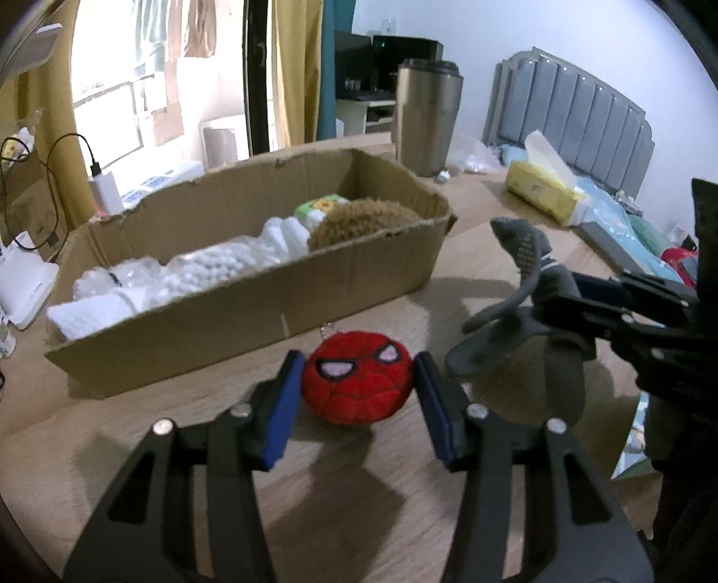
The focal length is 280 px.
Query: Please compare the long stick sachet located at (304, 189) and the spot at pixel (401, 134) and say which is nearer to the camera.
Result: No long stick sachet in view
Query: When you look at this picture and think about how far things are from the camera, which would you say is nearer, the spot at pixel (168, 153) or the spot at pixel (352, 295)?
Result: The spot at pixel (352, 295)
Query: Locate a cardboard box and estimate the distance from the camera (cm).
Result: (224, 314), 11.8 centimetres
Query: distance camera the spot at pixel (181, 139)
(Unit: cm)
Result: 175.1 centimetres
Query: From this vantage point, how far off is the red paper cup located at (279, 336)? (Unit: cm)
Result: Red paper cup not found
